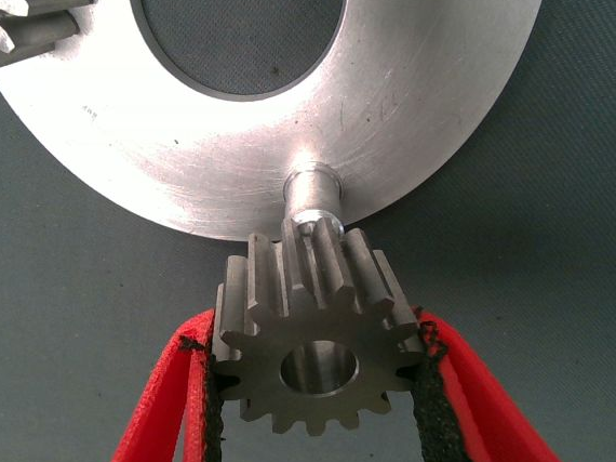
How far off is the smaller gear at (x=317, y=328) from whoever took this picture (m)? 0.075m
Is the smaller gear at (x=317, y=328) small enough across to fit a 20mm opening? no
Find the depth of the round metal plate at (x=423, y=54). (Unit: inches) 4.0in
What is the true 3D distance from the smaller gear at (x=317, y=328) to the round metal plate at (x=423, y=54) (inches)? 2.8in
